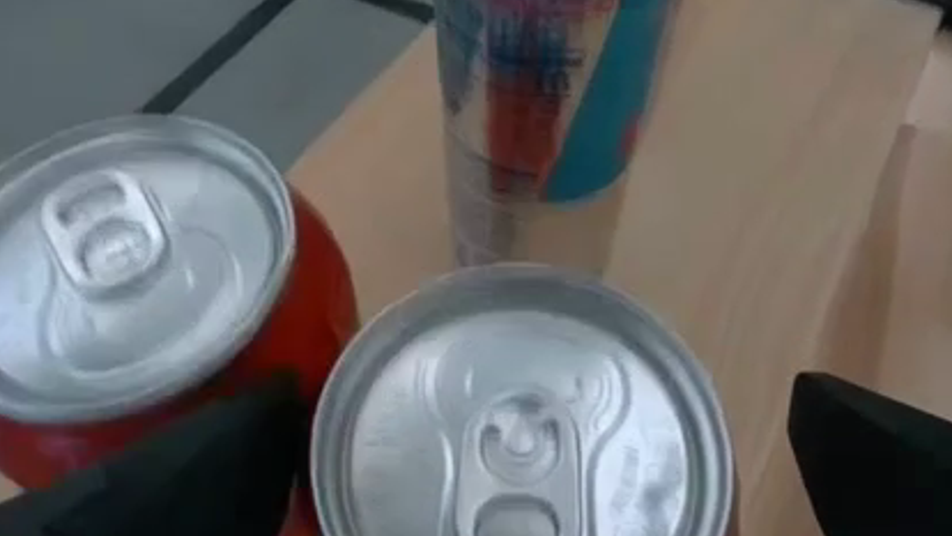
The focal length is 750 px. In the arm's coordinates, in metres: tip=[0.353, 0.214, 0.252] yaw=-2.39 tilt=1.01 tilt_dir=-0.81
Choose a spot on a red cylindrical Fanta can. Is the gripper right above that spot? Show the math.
Red cylindrical Fanta can: pixel (136, 286)
Going straight down, the gripper lands at: (565, 413)
Offset right in the image ≈ -0.066 m
Offset up in the image ≈ 0.020 m
Image right, in the arm's axes = (cos(yaw), sin(yaw)) = (cos(-2.39), sin(-2.39)) = (-0.731, -0.683)
Image up, in the arm's axes = (-sin(yaw), cos(yaw)) = (0.683, -0.731)
Move = offset right · image right + offset up · image up = -0.066 · (-0.731, -0.683) + 0.020 · (0.683, -0.731) = (0.062, 0.030) m
Target = tip + move = (0.353, 0.214) + (0.062, 0.030) = (0.415, 0.244) m
Length of the move = √(0.062² + 0.030²) = 0.069 m
Lined up (within 0.02 m)? 0.069 ≥ 0.02, so no
